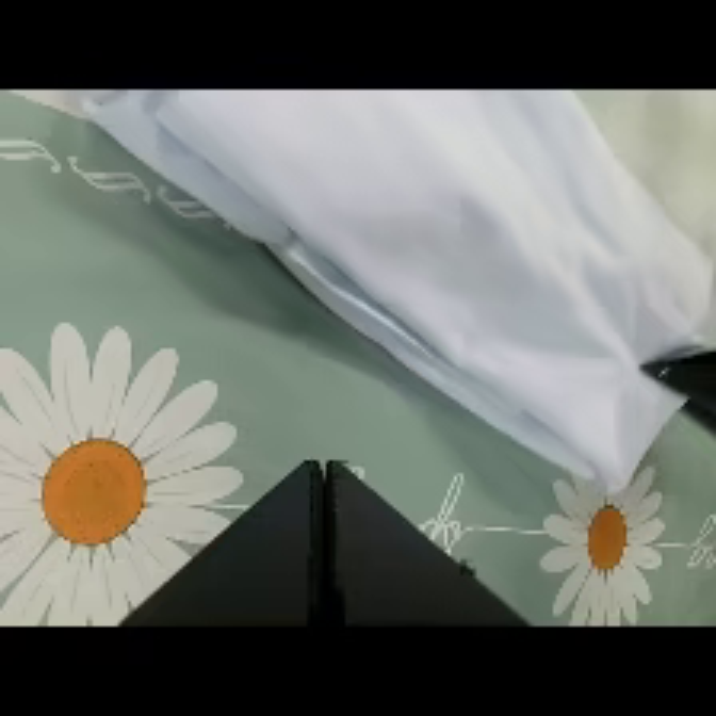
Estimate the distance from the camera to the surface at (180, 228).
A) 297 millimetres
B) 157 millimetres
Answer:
A
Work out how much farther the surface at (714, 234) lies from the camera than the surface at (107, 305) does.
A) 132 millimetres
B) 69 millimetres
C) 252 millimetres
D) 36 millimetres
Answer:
C
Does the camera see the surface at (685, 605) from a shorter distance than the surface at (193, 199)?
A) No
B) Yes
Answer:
A
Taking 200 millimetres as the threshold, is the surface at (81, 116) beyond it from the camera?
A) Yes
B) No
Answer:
A
